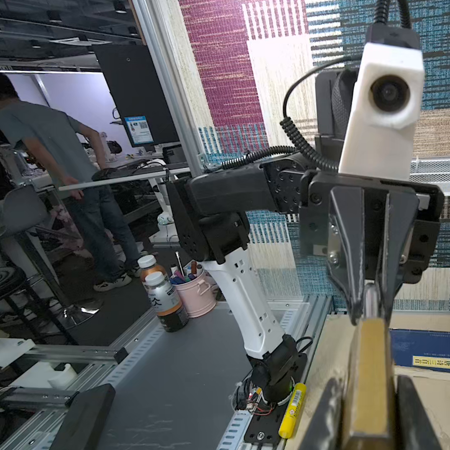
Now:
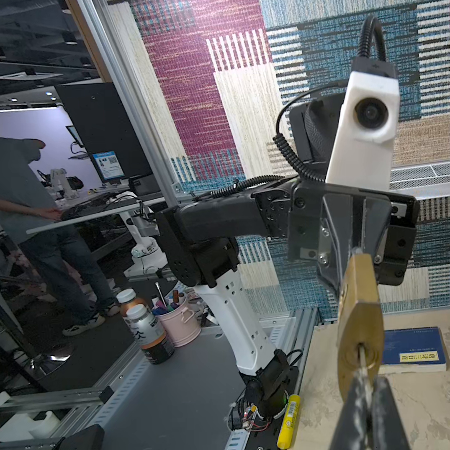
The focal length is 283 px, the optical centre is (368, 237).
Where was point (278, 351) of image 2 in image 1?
[286, 337]
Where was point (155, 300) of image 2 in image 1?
[173, 269]
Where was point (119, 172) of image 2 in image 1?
[149, 138]
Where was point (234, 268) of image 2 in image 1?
[244, 247]
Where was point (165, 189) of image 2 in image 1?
[191, 159]
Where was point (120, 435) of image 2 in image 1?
[129, 398]
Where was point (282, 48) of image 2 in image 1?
[320, 19]
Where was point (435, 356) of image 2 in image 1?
out of view
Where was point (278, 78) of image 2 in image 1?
[312, 51]
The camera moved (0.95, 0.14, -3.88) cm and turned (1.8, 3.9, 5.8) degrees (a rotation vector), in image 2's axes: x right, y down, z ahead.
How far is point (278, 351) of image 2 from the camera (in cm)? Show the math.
Same point in image 1: (286, 337)
Lens distortion: small, but non-square pixels can throw off triangulation
Depth by eye ≈ 59.6 cm
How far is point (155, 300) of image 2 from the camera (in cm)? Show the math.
Same point in image 1: (173, 269)
Lens distortion: small
Without the rotation = (173, 269) rotated by (-1.8, -3.9, -5.8) degrees = (147, 302)
Disparity in x = 147 - 155 = -8 px, too small to triangulate
Depth by eye ≈ 82.8 cm
